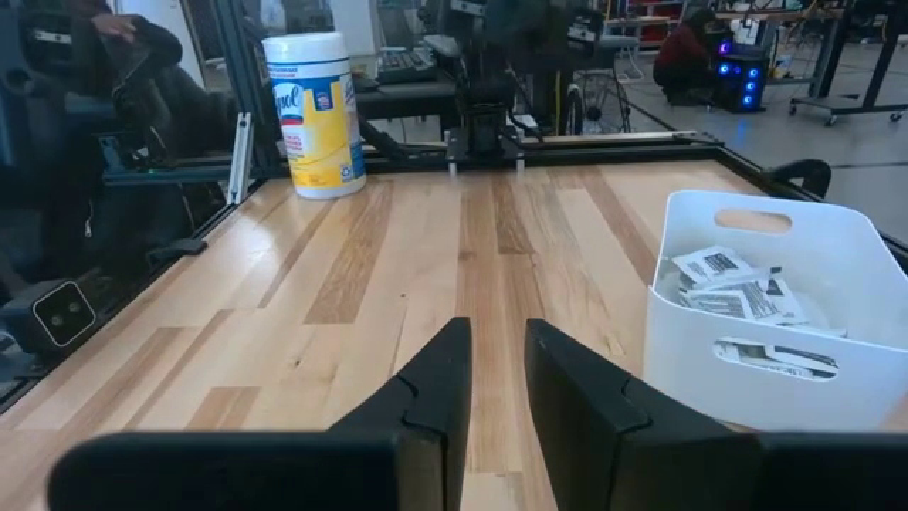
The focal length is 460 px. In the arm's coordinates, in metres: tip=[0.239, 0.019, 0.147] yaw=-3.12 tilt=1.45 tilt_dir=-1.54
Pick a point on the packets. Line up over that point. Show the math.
Packets: pixel (738, 297)
Spot straight below the gripper: below the image
Error right in the image ≈ 0.201 m
Error up in the image ≈ 0.215 m
Image right, in the arm's axes = (cos(yaw), sin(yaw)) = (cos(-3.12), sin(-3.12)) = (-1.000, -0.022)
Image up, in the arm's axes = (-sin(yaw), cos(yaw)) = (0.022, -1.000)
Move = error right × image right + error up × image up = 0.201 × (-1.000, -0.022) + 0.215 × (0.022, -1.000) = (-0.196, -0.219) m
Target = tip + move = (0.239, 0.019) + (-0.196, -0.219) = (0.043, -0.200) m
Distance to move = √((-0.196)² + (-0.219)²) = 0.294 m
Lined up before the move (within 0.02 m)? 0.294 ≥ 0.02, so no
